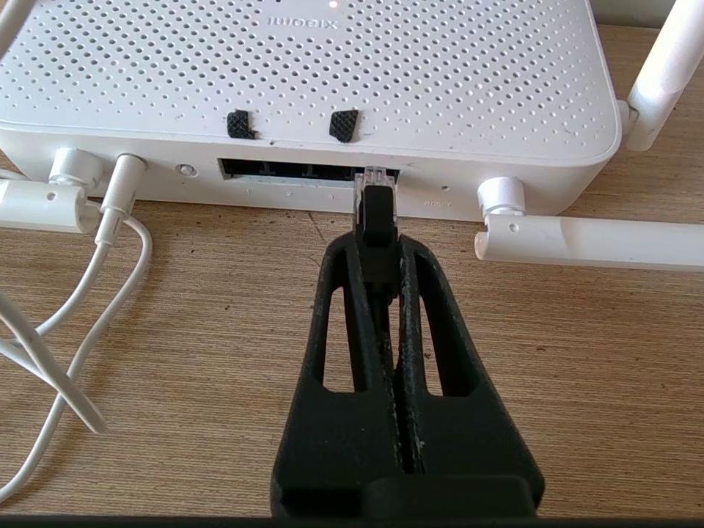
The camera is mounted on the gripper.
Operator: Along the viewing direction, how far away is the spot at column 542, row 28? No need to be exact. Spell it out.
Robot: fifteen centimetres
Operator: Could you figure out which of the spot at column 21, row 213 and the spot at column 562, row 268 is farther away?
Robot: the spot at column 562, row 268
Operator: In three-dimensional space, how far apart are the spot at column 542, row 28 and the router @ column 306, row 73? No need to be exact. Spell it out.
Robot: eight centimetres
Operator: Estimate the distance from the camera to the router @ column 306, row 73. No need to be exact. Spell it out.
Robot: fourteen centimetres
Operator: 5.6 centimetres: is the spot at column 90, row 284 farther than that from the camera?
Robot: yes
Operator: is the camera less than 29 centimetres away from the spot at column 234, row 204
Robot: yes
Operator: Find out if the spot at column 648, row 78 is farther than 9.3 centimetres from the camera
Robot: yes
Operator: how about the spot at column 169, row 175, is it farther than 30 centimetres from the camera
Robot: no
